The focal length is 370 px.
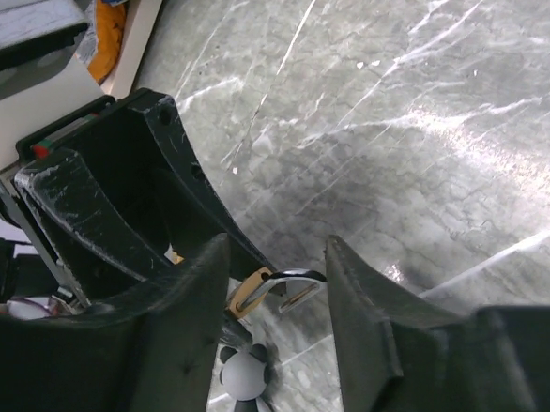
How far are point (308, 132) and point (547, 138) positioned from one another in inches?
5.00

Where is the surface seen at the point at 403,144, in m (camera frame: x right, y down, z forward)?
(0.062, -0.030, 0.176)

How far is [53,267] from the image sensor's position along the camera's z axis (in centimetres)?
17.9

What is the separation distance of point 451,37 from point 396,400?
16.4cm

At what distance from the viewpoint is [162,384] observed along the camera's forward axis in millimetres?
78

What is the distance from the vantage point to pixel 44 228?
149 mm

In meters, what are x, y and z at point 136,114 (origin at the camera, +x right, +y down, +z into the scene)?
(-0.064, -0.042, 0.171)

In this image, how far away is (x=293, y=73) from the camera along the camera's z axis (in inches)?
9.73

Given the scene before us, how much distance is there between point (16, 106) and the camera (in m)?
0.147

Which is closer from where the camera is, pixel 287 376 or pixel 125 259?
pixel 125 259

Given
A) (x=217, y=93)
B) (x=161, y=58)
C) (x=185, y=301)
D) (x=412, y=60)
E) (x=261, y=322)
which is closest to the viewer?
(x=185, y=301)

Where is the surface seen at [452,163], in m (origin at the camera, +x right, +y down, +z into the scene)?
(0.077, -0.018, 0.157)

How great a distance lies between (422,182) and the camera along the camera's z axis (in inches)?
6.53

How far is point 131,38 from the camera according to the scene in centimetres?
44.5

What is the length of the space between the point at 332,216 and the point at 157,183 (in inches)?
3.75

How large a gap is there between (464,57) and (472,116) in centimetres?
2.9

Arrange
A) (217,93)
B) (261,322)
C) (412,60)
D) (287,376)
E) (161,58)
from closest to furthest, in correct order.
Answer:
(412,60) → (287,376) → (261,322) → (217,93) → (161,58)

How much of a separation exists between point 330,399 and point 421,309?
0.135 m

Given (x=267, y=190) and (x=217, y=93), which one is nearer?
(x=267, y=190)

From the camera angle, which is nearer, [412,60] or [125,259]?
[125,259]

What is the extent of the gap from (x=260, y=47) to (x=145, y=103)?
0.141m

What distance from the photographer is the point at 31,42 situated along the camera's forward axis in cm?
11.6

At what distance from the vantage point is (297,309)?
21.2 centimetres
